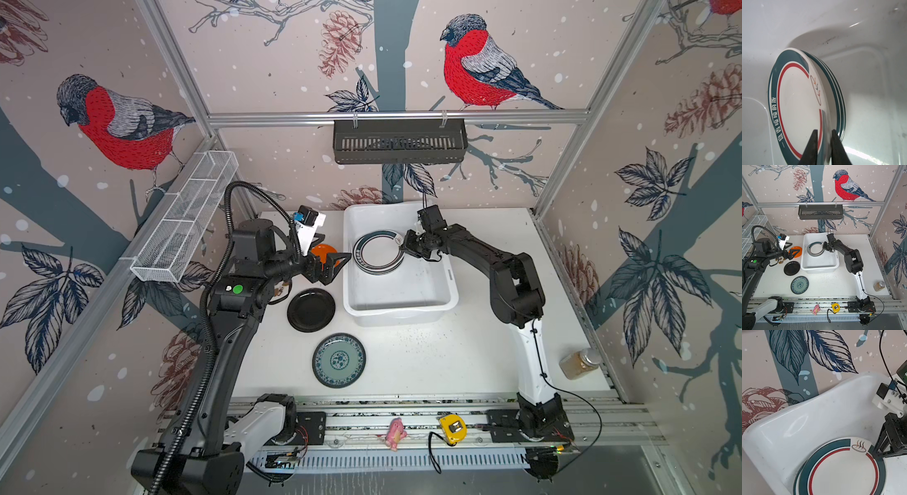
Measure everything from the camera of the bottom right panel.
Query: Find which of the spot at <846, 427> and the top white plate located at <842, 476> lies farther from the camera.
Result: the spot at <846, 427>
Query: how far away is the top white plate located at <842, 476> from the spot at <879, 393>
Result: about 7.3 inches
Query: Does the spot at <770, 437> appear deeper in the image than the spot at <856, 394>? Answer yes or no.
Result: no
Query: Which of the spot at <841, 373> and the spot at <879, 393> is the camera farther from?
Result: the spot at <841, 373>
